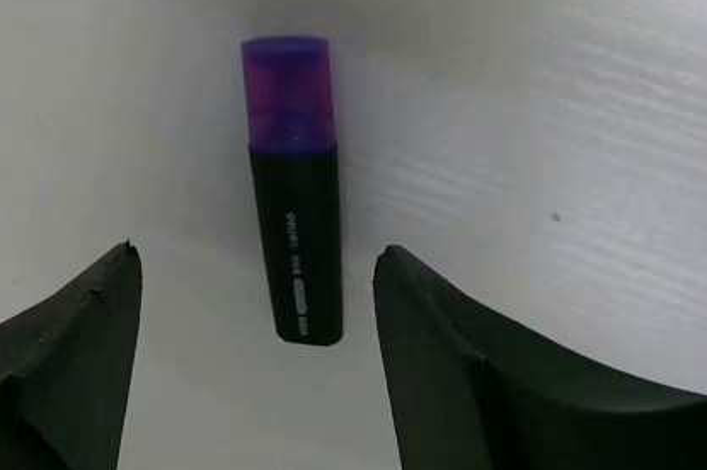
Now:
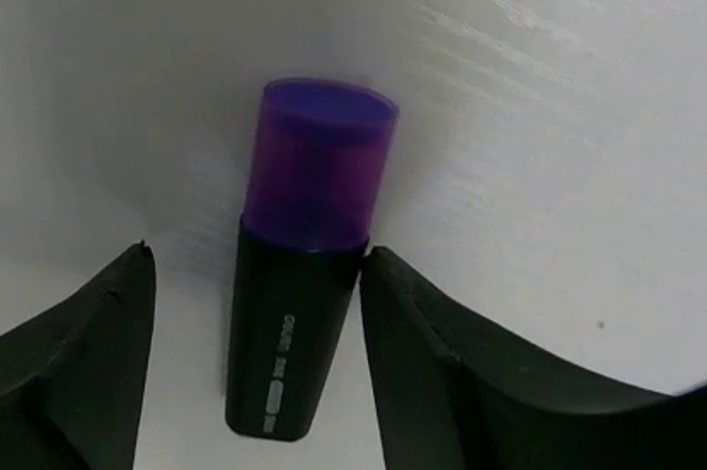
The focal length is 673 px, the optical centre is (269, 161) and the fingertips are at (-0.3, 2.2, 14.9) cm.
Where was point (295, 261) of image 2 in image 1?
[289, 166]
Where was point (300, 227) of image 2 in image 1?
[288, 138]
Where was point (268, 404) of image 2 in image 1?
[297, 304]
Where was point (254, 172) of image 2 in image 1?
[249, 102]
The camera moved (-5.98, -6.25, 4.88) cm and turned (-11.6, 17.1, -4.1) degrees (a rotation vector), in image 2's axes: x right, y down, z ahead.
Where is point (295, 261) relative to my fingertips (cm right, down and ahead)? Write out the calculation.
Match in image 1: (289, 166)
Lens distortion: small
Without the rotation = (289, 166) rotated by (11.6, -17.1, 4.1) degrees = (86, 19)
Shift in y = 19 − 261 = -242 px
Pixels from centre = 19 − 161 = -142 px
Depth = (focal length × move down − pixels from centre × move ahead) ÷ shift = (673 × (-6.25) − (-142) × 4.88) ÷ (-242) = (-4206.25 − (-692.96)) ÷ (-242) = -3513.29 ÷ (-242) = 14.5 cm
Right of the camera = (x − centre x) × depth ÷ focal length = (295 − 269) × 14.5 ÷ 673 = 0.6 cm
Down from the camera = (y − centre y) × depth ÷ focal length = (261 − 161) × 14.5 ÷ 673 = 2.2 cm
From the fingertips = (right, down, depth) − fingertips = (0.6, 2.2, 14.5) − (-0.3, 2.2, 14.9) = (0.9, 0.0, -0.4) cm
Between the fingers? yes
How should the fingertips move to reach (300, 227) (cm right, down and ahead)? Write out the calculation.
Match in image 1: (288, 138)
Lens distortion: small
Without the rotation = (288, 138) rotated by (11.6, -17.1, 4.1) degrees = (87, -12)
Shift in y = -12 − 227 = -239 px
Pixels from centre = -12 − 161 = -173 px
Depth = (focal length × move down − pixels from centre × move ahead) ÷ shift = (673 × (-6.25) − (-173) × 4.88) ÷ (-239) = (-4206.25 − (-844.24)) ÷ (-239) = -3362.01 ÷ (-239) = 14.1 cm
Right of the camera = (x − centre x) × depth ÷ focal length = (300 − 269) × 14.1 ÷ 673 = 0.6 cm
Down from the camera = (y − centre y) × depth ÷ focal length = (227 − 161) × 14.1 ÷ 673 = 1.4 cm
From the fingertips = (right, down, depth) − fingertips = (0.6, 1.4, 14.1) − (-0.3, 2.2, 14.9) = (0.9, -0.8, -0.8) cm
Between the fingers? maybe
